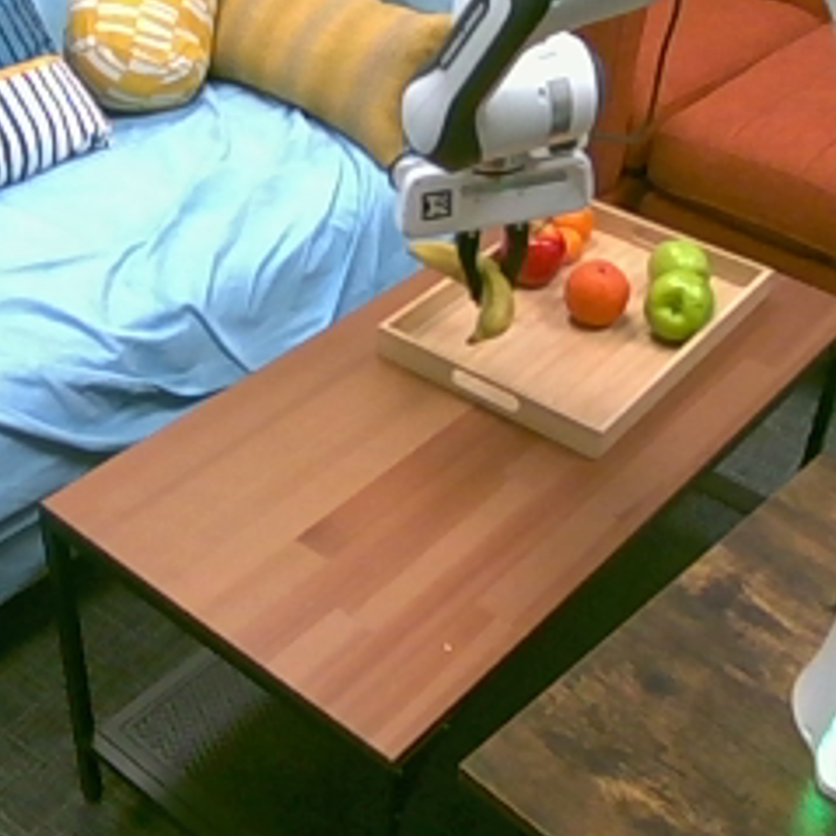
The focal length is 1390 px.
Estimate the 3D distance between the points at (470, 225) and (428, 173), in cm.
7.7
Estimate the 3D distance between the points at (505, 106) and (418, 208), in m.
0.206
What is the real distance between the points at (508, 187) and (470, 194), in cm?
4.0
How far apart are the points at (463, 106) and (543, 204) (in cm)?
27.1
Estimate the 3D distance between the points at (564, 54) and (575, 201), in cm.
22.5
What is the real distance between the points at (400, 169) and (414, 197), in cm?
3.0
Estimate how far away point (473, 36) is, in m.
1.105
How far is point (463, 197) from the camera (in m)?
1.363
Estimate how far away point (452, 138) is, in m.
1.169
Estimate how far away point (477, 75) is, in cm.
111.4
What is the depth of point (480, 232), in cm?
139.8
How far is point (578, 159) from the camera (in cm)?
135.7
